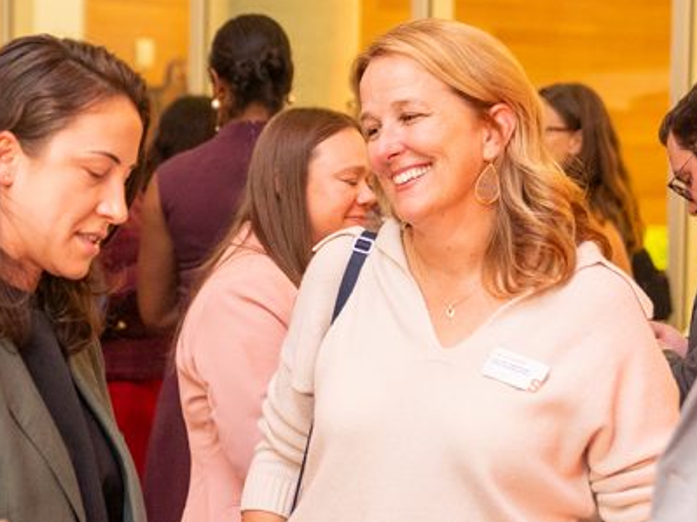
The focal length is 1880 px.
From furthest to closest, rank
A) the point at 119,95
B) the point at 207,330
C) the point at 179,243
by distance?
the point at 179,243 > the point at 207,330 > the point at 119,95

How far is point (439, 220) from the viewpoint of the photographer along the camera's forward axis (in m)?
2.72

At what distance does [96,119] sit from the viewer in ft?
7.65

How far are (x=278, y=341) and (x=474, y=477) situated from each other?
3.26 ft

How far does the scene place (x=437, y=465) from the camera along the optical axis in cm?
255

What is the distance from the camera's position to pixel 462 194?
271 cm

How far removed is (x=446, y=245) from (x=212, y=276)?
948 millimetres

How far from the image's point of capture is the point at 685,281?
23.6ft

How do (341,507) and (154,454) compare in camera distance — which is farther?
(154,454)

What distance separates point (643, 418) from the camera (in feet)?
8.51

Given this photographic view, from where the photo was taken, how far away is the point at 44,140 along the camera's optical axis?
231 cm

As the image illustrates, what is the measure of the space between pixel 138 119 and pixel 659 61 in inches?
201

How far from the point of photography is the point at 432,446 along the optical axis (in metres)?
2.55

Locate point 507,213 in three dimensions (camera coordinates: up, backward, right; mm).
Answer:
(67, -2704, 225)

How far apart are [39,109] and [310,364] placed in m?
0.69

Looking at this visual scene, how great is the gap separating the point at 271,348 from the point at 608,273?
0.93 m

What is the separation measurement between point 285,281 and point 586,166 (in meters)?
1.78

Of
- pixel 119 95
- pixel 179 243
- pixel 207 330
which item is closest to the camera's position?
pixel 119 95

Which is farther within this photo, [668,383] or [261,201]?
[261,201]

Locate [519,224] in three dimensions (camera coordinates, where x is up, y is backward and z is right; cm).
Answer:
(5, -269, 24)

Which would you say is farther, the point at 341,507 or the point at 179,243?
the point at 179,243

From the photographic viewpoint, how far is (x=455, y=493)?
8.35 ft

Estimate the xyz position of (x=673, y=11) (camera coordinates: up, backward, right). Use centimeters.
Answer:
(94, -721, 122)
